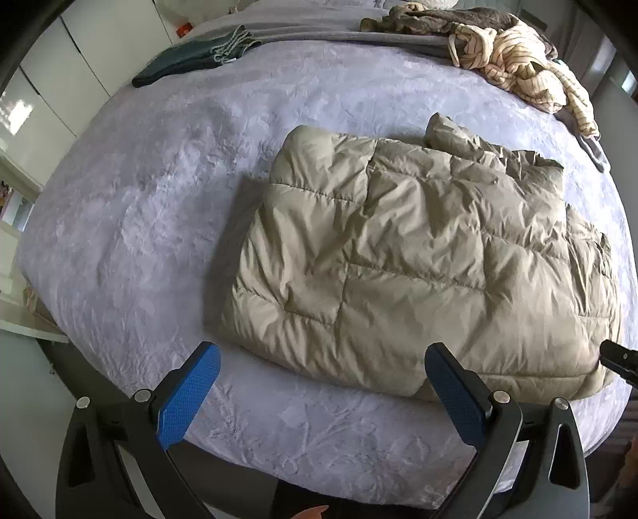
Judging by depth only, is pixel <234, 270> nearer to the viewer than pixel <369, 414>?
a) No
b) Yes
a) No

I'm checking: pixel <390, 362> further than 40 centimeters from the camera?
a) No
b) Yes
a) No

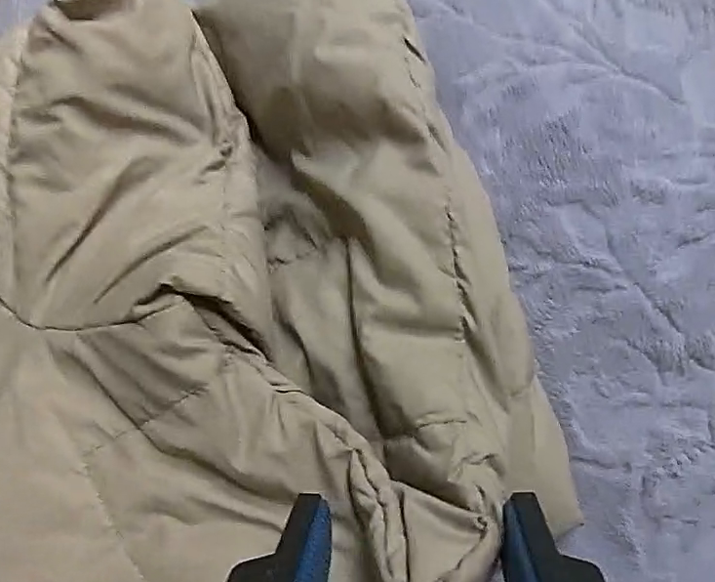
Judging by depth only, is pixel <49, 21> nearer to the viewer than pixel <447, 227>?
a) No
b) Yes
a) No

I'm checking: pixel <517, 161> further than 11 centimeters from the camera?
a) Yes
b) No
a) Yes

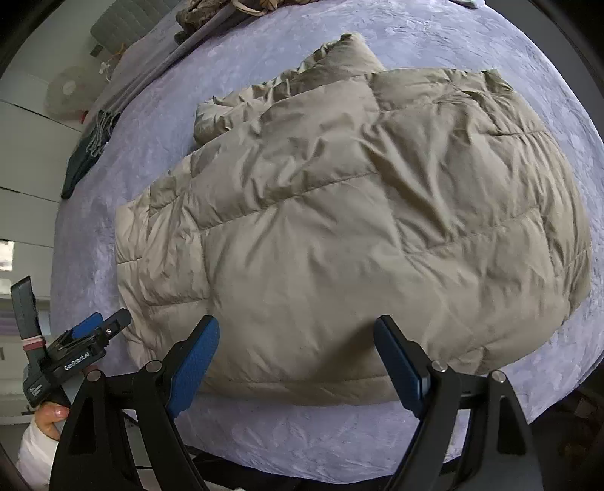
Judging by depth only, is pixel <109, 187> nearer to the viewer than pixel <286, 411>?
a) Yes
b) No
b) No

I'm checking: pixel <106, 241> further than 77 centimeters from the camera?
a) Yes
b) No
b) No

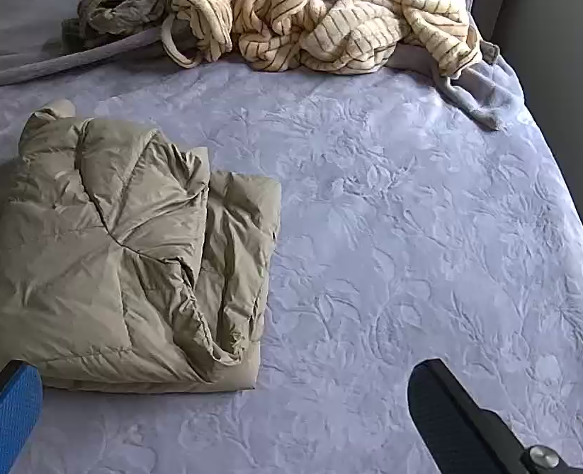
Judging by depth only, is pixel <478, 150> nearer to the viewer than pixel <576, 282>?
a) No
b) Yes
a) No

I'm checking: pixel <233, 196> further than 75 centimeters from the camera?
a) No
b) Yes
a) No

